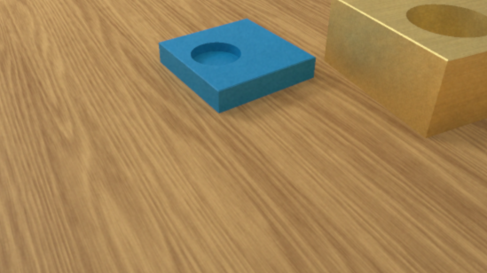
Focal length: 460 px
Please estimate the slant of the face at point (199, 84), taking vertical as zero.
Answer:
0 deg
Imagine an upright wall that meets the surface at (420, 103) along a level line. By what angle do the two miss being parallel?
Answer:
0 deg
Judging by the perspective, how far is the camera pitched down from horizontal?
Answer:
38 deg
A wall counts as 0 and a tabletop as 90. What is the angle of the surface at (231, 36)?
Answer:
90 deg
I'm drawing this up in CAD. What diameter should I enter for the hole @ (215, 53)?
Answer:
2.7 cm
